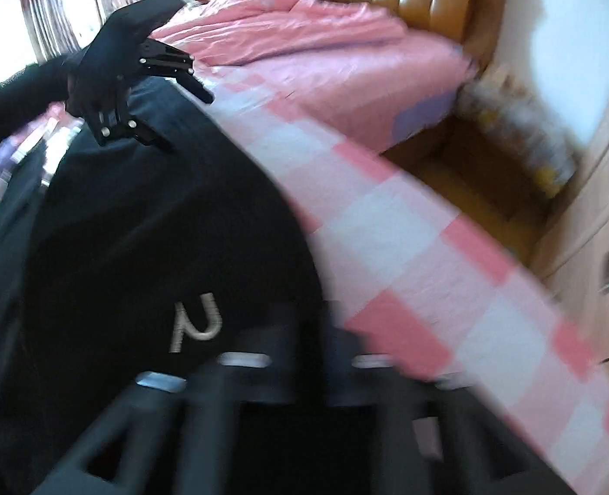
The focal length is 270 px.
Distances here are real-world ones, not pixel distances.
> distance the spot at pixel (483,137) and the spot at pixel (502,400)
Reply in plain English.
108.7 cm
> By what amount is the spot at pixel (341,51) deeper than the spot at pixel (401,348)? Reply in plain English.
Just about 54.9 cm.
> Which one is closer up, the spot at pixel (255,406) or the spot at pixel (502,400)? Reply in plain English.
Looks like the spot at pixel (255,406).
